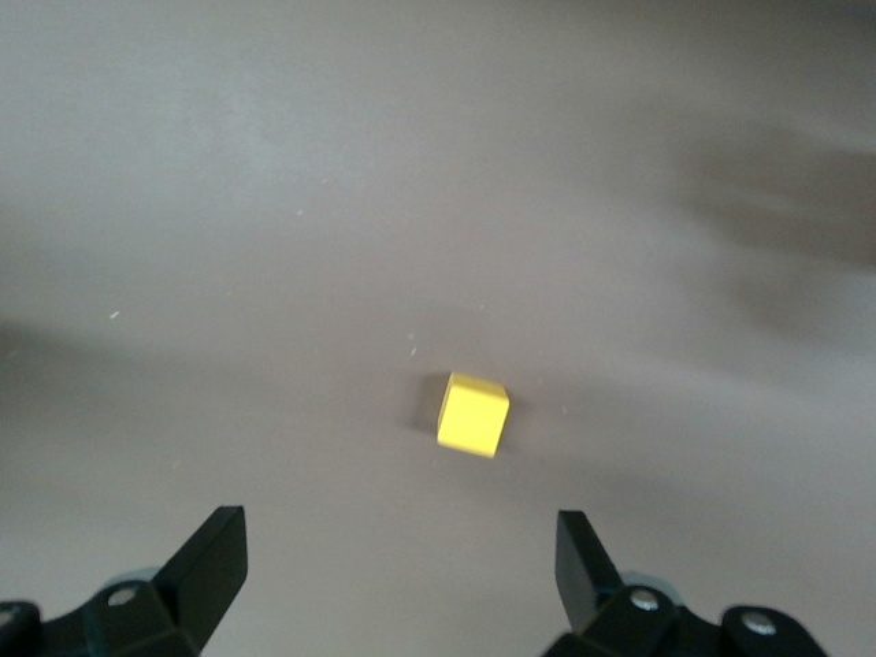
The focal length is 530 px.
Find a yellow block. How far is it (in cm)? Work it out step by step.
Position in the image: (475, 404)
Edge pixels: (463, 451), (482, 379)
Apparent span = √((482 - 463)² + (451 - 379)²) = 74 px
Actual span ≈ 6.3 cm
Distance = focal length × actual span / apparent span = 530 × 6.3 / 74 = 45.1 cm
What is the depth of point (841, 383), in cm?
47.8
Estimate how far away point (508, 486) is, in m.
0.49
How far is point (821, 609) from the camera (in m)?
0.51
